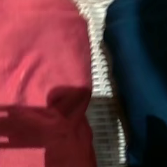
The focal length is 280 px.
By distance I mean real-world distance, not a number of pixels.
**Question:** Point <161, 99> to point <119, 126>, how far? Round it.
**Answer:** 2 inches

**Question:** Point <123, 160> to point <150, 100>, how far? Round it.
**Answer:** 2 inches

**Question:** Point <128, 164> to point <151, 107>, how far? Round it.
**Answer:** 2 inches

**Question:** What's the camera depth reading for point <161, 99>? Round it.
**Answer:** 7 inches

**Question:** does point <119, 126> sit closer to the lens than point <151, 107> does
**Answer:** No

